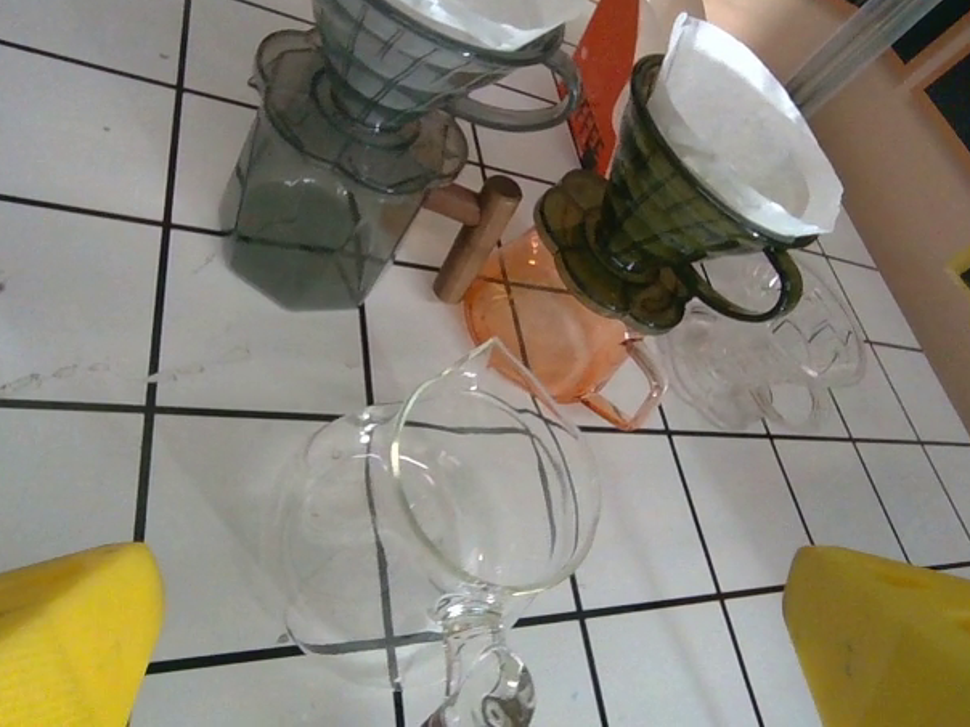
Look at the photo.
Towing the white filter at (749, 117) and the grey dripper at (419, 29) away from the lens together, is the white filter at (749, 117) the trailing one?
no
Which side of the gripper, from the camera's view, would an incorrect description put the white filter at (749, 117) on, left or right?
left
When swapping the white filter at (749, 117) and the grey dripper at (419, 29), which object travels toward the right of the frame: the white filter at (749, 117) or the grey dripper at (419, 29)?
the grey dripper
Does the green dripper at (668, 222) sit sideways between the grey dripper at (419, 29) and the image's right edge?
yes
